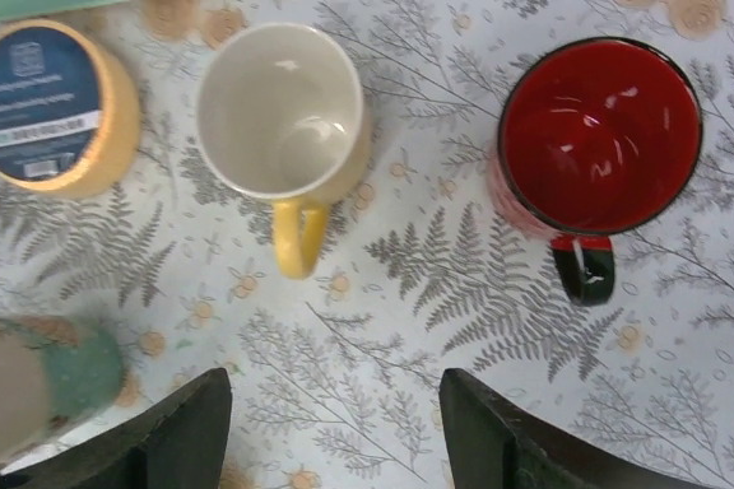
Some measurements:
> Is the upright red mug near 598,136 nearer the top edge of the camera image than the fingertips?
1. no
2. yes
2. yes
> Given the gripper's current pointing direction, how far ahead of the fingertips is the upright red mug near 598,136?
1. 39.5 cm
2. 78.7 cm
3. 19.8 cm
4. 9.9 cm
3. 19.8 cm
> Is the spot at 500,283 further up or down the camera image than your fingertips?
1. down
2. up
2. up
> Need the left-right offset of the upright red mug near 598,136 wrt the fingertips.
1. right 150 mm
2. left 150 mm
1. right 150 mm
